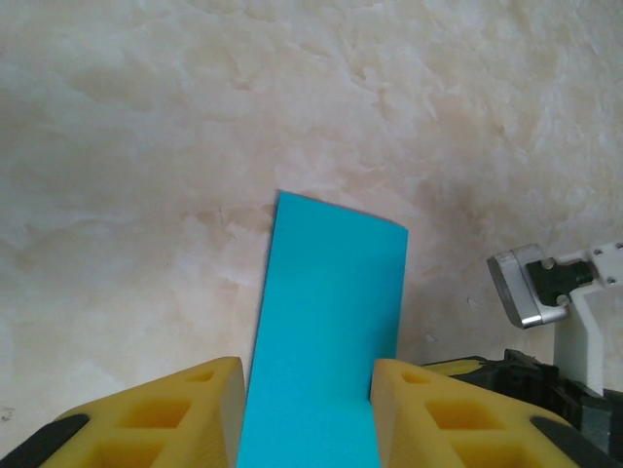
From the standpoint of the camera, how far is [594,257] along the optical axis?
0.18 metres

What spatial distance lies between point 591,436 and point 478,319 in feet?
0.46

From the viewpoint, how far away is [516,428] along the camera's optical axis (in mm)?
61

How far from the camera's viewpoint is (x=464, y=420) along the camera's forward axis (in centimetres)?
7.2

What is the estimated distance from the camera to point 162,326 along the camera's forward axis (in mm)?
177

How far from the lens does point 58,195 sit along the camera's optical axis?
0.16 m

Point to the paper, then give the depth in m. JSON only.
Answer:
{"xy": [331, 312], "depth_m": 0.223}

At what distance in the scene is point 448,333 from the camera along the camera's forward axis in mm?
273

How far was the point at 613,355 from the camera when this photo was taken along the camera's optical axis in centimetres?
39.4

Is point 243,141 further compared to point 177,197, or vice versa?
point 243,141

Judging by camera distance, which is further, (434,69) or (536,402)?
(434,69)

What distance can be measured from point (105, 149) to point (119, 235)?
0.04m

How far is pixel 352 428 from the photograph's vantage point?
0.22 meters

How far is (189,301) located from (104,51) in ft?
0.41

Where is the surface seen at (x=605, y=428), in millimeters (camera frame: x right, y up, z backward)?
(120, -76, -151)

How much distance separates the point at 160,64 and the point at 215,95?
1.17 inches

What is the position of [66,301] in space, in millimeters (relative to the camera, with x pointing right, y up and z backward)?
(-100, -27, -159)

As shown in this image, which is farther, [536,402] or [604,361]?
[604,361]
